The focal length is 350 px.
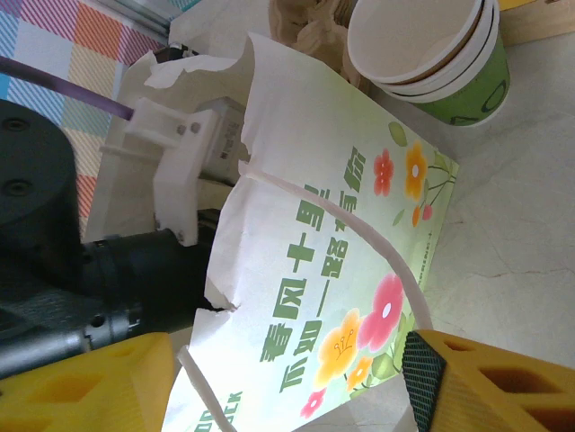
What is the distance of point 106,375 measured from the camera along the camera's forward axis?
68mm

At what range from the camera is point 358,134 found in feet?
0.611

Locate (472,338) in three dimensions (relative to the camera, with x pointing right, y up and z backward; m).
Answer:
(0.163, -0.105, -0.302)

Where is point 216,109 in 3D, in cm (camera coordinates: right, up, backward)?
(-3.5, 5.5, -18.1)

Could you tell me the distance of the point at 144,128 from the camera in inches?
7.60

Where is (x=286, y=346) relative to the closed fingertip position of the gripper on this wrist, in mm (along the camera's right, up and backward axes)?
(0, -29, -82)

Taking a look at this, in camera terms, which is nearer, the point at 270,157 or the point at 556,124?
the point at 270,157

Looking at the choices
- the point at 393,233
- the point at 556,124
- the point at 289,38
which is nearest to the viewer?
the point at 393,233

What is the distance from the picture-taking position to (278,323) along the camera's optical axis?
16.6cm

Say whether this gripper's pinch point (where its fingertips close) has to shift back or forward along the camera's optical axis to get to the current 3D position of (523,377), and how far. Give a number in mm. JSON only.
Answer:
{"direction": "back", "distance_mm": 24}

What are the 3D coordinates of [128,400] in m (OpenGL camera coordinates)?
(-0.030, -0.036, -0.069)

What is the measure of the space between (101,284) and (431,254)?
27.6 cm

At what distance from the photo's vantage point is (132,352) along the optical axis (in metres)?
0.078

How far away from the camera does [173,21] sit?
78.5cm

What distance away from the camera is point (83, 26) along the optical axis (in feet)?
2.367

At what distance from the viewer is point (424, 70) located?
0.212 m

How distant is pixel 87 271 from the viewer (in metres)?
0.149

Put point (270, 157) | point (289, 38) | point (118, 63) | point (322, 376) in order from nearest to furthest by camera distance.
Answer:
point (270, 157) → point (322, 376) → point (289, 38) → point (118, 63)

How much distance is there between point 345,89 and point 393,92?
0.088m

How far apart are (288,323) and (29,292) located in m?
0.107

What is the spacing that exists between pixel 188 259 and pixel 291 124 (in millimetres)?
84

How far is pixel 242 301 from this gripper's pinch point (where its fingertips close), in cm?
5.7

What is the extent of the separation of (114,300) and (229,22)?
0.602 m

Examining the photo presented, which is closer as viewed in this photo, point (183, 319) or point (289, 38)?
point (183, 319)

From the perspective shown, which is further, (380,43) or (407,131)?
(380,43)

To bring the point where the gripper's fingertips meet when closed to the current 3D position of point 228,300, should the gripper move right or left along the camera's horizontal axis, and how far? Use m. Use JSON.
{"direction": "left", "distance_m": 0.024}

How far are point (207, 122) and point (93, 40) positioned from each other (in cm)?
74.0
